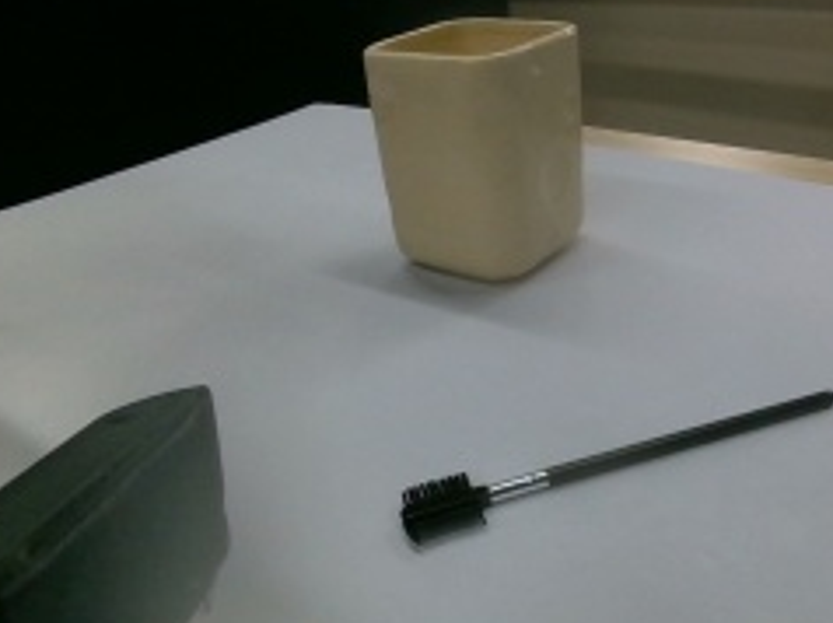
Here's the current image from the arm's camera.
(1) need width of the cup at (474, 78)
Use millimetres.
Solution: about 97 mm
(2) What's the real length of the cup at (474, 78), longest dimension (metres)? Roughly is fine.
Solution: about 0.14 m
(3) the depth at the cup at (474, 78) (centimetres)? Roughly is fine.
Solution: about 32 cm
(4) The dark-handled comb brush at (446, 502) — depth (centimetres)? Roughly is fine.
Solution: about 25 cm
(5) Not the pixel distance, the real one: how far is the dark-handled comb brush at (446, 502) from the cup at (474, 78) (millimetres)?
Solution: about 180 mm
